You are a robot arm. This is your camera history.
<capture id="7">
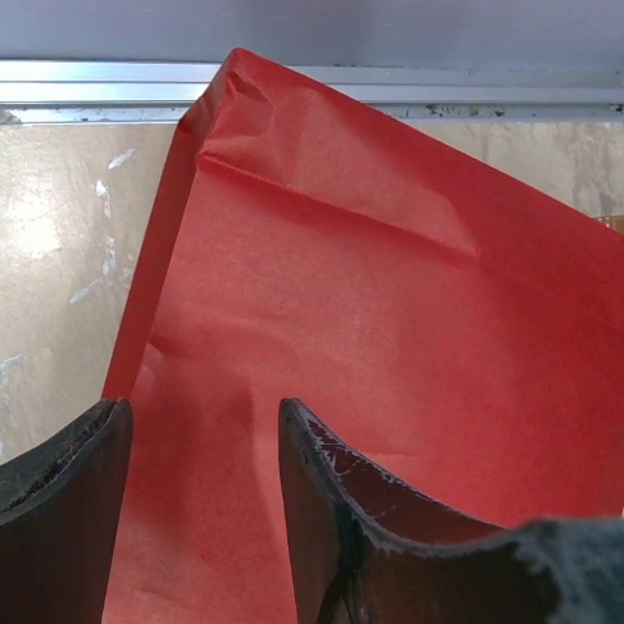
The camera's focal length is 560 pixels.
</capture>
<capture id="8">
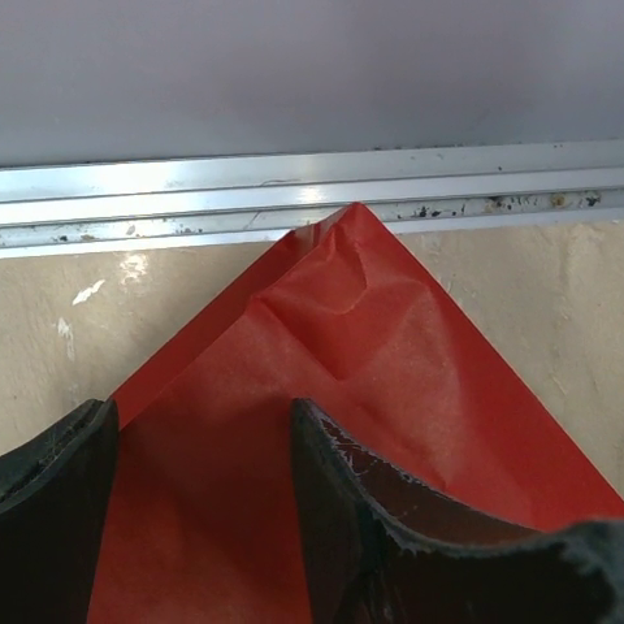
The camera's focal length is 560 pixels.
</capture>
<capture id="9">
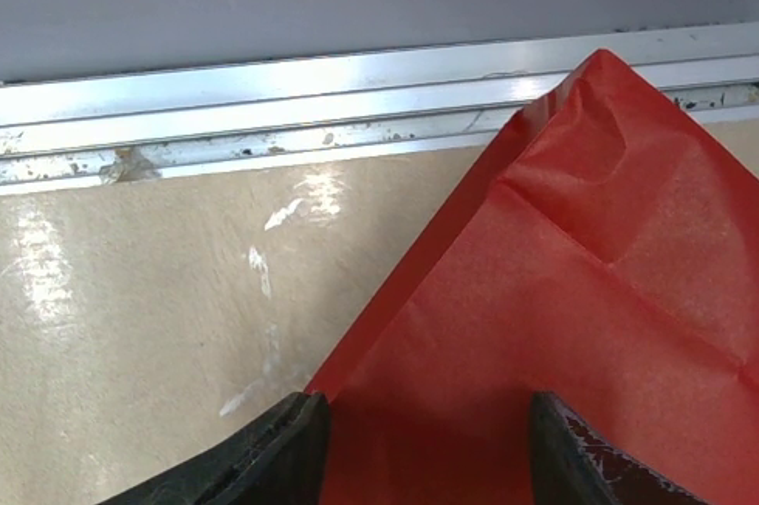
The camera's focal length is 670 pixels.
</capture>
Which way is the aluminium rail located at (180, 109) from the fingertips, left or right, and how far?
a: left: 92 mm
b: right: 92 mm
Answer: a
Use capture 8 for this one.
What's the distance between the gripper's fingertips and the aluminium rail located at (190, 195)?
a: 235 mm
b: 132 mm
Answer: b
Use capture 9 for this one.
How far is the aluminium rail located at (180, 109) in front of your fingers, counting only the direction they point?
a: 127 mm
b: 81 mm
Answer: a
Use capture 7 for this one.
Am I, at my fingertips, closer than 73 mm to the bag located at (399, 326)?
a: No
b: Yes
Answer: a
